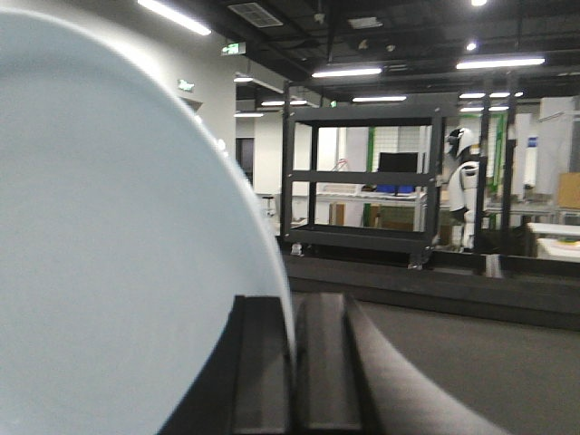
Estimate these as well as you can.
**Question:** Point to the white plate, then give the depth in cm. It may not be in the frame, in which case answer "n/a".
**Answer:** (x=109, y=253), 14.0 cm

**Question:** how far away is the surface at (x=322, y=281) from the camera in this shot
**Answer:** About 123.3 cm from the camera.

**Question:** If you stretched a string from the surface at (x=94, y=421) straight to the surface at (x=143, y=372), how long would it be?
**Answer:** About 2.3 cm apart.

